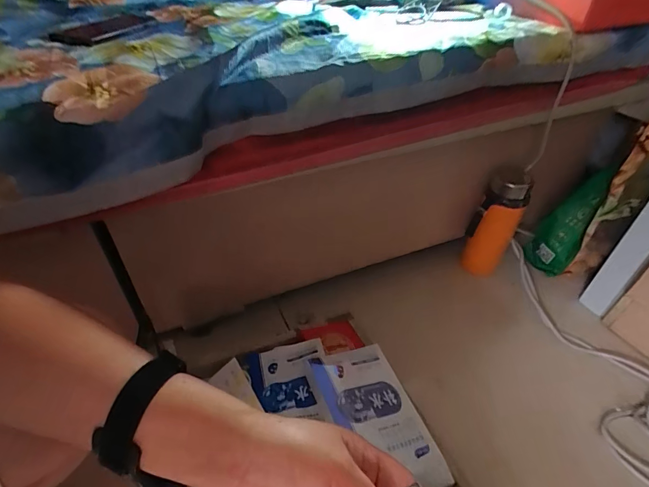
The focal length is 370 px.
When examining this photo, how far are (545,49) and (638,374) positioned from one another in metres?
0.564

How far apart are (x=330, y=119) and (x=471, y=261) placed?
0.513 m

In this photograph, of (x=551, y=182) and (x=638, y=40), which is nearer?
(x=638, y=40)

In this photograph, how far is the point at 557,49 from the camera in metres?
0.567

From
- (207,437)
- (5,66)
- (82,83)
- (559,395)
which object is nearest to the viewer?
(207,437)

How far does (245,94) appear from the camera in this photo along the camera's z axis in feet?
1.306

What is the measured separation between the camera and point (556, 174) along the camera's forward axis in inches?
35.22

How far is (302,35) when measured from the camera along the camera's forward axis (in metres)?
0.485

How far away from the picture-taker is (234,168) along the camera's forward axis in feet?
1.446

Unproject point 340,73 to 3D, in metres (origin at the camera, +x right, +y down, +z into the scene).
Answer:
(0.017, -0.198, 0.435)

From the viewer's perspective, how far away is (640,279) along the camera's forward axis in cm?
67.5

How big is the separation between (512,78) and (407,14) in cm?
23.1

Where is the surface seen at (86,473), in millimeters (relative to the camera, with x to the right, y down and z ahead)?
(-350, 337, 520)

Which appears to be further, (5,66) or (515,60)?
(515,60)

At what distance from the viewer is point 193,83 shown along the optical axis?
1.273 ft

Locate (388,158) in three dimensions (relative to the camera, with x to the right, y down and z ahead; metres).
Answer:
(0.091, -0.124, 0.549)

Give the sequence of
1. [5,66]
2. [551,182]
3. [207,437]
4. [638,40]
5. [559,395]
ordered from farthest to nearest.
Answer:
[551,182] > [559,395] > [638,40] > [5,66] > [207,437]

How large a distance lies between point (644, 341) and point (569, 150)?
418 millimetres

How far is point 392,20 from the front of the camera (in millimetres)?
648

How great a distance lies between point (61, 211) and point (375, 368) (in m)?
0.446

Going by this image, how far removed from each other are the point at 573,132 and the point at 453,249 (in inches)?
13.87

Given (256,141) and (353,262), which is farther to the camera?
(353,262)

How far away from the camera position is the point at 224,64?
39.6 cm
